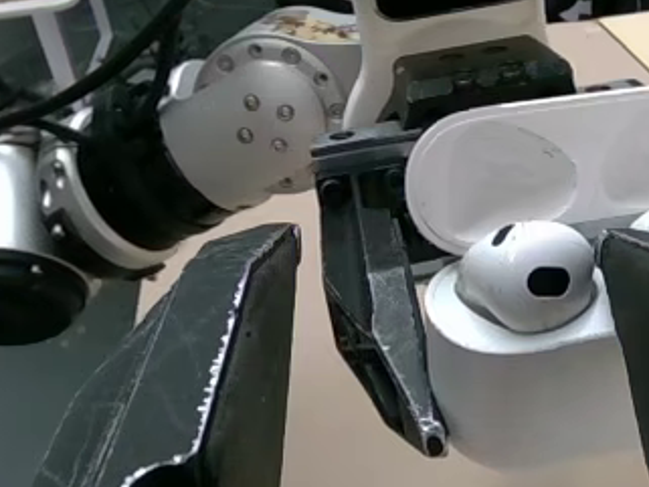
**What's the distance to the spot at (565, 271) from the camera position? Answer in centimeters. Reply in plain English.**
From where the picture was taken, the spot at (565, 271) is about 11 cm away.

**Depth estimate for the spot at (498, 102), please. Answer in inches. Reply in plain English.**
Measured from the camera, the spot at (498, 102) is 7 in away.

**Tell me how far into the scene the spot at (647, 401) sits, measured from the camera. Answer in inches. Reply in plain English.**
The estimated depth of the spot at (647, 401) from the camera is 3 in.

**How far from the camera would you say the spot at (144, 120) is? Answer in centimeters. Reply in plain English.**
Measured from the camera, the spot at (144, 120) is 29 cm away.

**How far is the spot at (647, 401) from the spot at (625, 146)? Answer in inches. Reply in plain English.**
The spot at (647, 401) and the spot at (625, 146) sit about 2 in from each other.

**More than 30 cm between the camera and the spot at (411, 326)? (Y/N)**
N

